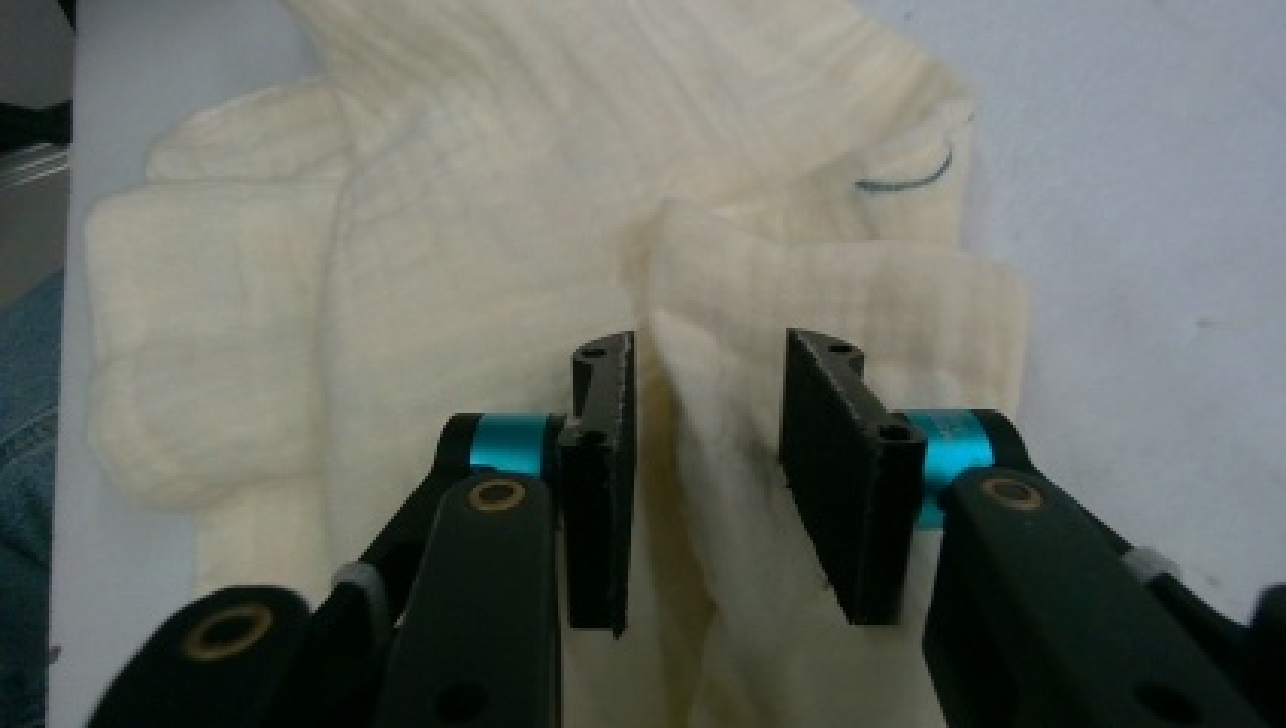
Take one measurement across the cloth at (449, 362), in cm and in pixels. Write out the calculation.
Actual size: about 16.7 cm
Edges: (98, 362), (1020, 362)
Size in the image = 1020 - 98 = 922 px
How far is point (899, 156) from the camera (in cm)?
12.7
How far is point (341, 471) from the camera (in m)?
0.112
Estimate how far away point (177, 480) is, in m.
0.127
